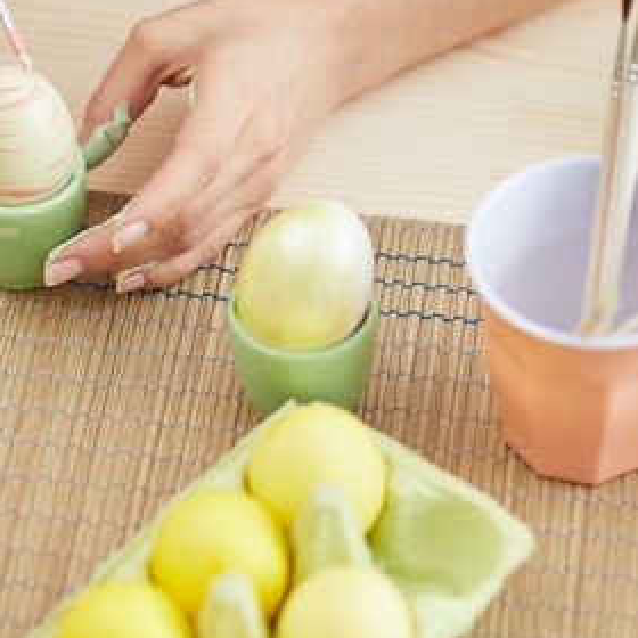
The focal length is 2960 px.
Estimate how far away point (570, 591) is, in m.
0.94
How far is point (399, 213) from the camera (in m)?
1.07
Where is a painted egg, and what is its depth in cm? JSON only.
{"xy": [12, 137], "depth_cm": 98.6}
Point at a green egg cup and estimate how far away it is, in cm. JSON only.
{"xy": [304, 365], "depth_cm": 95.7}
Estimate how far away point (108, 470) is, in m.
0.98
